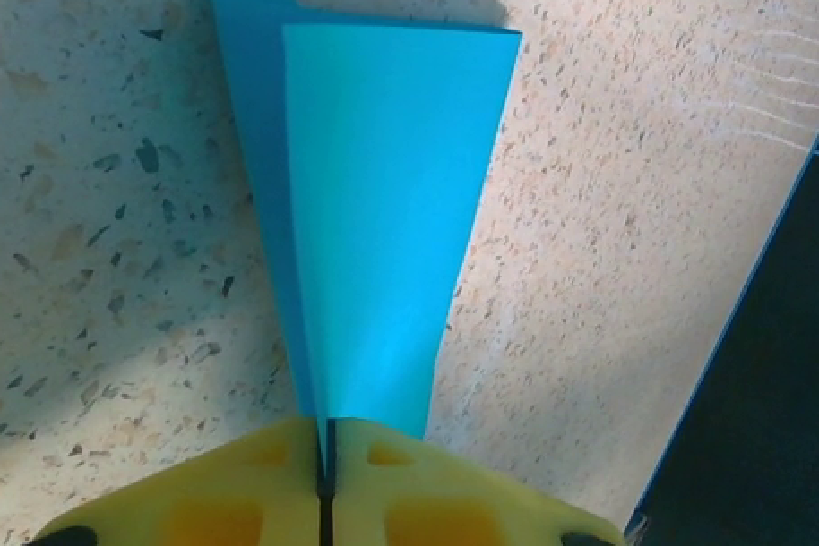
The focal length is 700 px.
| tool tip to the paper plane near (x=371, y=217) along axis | 38mm |
